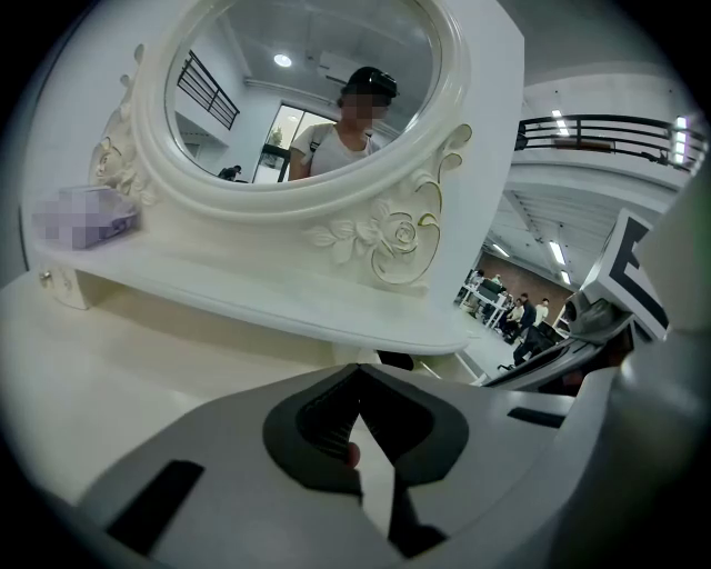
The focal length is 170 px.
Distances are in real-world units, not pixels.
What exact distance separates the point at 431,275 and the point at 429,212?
0.125 metres

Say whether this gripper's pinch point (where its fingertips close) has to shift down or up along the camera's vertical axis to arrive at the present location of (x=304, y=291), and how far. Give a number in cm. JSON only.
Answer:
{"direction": "up", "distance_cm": 4.4}

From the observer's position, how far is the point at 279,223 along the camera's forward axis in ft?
0.657

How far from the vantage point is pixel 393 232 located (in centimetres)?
22.6

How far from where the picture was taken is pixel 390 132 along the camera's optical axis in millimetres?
189

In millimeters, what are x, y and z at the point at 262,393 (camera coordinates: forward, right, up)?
(60, -42, -49)

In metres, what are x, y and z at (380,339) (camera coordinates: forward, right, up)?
(0.156, 0.022, -0.054)

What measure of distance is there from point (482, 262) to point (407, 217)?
16.822 ft

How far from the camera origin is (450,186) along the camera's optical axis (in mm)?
249

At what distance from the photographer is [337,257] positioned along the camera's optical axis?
24.2 centimetres

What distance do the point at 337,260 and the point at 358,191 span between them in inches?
3.94

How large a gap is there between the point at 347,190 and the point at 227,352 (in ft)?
0.814

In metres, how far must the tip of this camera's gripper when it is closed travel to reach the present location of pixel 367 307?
0.104

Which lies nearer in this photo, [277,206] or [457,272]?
[277,206]

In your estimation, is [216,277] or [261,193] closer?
[216,277]

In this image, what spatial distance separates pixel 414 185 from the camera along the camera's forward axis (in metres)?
0.217

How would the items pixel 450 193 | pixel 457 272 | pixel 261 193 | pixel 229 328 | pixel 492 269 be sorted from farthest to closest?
pixel 492 269 → pixel 457 272 → pixel 450 193 → pixel 229 328 → pixel 261 193

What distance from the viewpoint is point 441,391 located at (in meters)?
0.060

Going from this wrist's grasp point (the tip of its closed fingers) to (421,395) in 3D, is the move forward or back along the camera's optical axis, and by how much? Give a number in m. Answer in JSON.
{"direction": "back", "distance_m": 0.050}

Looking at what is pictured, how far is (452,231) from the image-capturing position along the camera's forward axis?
300mm

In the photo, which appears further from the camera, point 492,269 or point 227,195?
point 492,269

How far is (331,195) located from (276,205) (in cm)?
6.9

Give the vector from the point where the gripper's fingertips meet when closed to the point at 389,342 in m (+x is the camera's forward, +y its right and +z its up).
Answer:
(0.048, 0.023, -0.005)

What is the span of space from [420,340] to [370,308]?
7.2 centimetres

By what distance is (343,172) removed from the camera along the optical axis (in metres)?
0.185

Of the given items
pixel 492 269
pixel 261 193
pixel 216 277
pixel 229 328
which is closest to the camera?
pixel 216 277

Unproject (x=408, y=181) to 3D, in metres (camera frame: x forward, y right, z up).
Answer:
(0.213, 0.072, 0.146)
